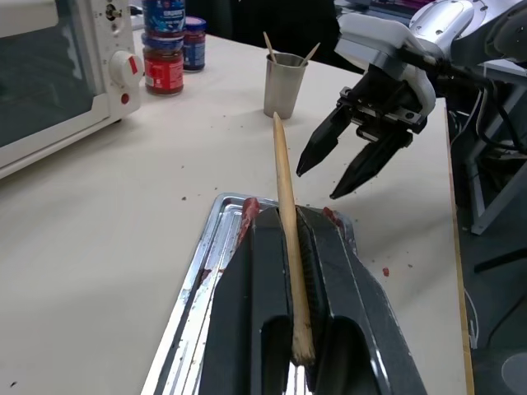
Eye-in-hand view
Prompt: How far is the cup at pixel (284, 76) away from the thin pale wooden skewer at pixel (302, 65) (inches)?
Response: Approximately 1.2 inches.

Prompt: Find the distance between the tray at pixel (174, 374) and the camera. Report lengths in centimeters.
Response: Its depth is about 20.0 centimeters.

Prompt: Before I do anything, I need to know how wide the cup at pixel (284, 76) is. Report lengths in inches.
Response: roughly 2.0 inches

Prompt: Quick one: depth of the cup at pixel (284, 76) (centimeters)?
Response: 46.8 centimeters, roughly.

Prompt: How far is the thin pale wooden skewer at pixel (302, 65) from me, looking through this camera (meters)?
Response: 0.469 meters from the camera.

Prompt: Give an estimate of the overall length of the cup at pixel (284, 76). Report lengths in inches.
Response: It comes to about 3.9 inches.

